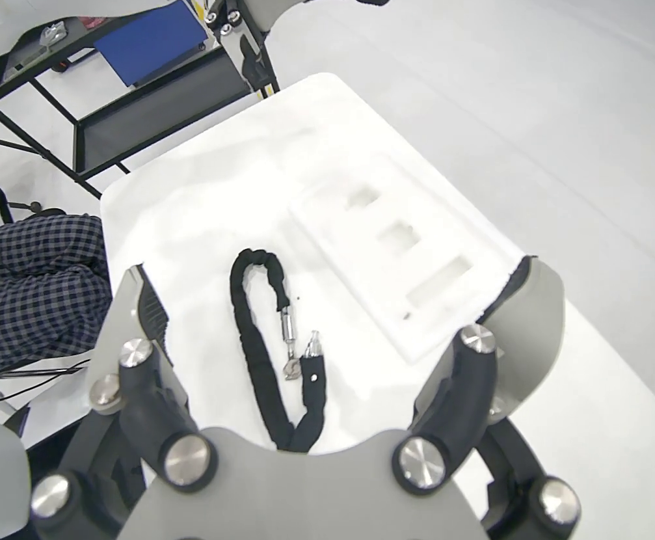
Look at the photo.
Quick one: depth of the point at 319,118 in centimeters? 60.4 centimeters.
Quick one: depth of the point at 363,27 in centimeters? 169.7 centimeters.
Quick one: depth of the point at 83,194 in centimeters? 152.0 centimeters.
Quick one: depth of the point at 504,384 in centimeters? 7.7 centimeters.
